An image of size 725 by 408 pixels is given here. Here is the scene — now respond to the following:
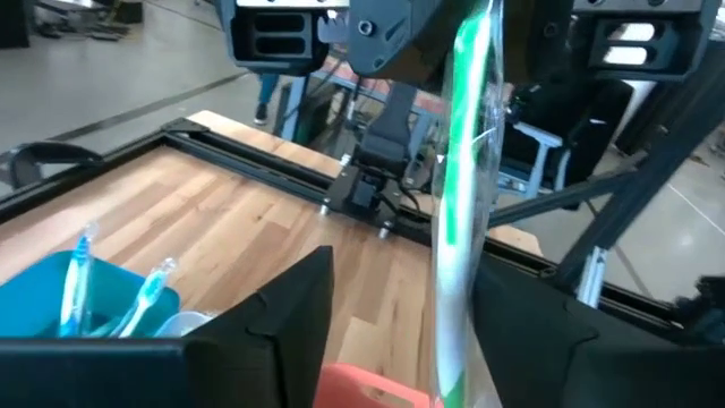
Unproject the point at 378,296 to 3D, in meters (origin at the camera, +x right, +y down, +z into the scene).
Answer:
(0.019, 0.122, 0.501)

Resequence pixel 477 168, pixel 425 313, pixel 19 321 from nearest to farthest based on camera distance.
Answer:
pixel 477 168, pixel 19 321, pixel 425 313

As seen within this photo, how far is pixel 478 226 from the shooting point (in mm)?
94

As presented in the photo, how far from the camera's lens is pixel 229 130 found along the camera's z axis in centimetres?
75.7

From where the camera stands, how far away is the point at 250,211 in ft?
1.869

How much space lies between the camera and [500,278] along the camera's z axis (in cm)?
8.3

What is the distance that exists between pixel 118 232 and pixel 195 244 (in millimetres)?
91

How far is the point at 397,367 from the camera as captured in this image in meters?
0.414

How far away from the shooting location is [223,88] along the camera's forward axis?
3173 mm

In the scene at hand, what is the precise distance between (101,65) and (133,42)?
76.4cm

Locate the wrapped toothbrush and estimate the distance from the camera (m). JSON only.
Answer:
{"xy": [463, 194], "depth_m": 0.092}

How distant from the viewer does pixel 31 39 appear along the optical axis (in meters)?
2.820

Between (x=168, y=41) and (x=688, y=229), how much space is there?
17.582ft

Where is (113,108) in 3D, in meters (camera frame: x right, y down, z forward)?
(-1.642, -0.646, 2.373)

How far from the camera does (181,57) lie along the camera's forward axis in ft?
11.545

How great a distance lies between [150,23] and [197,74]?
1.463m

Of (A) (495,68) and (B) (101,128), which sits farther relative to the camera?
(B) (101,128)

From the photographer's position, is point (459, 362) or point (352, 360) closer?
point (459, 362)
